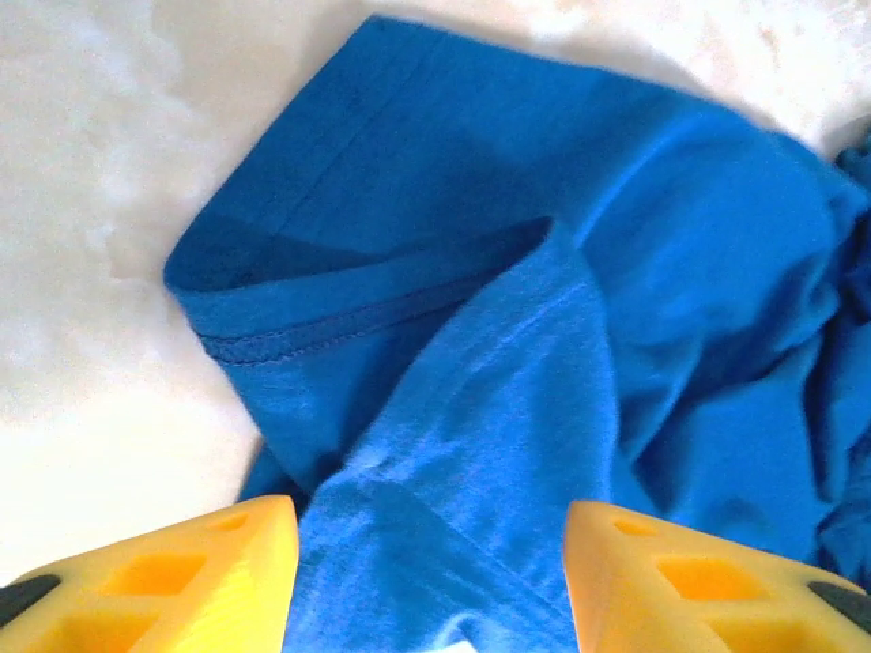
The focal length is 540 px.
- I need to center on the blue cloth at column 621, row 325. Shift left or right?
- Right
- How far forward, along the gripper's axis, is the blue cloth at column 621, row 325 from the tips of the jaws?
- Approx. 4.3 inches
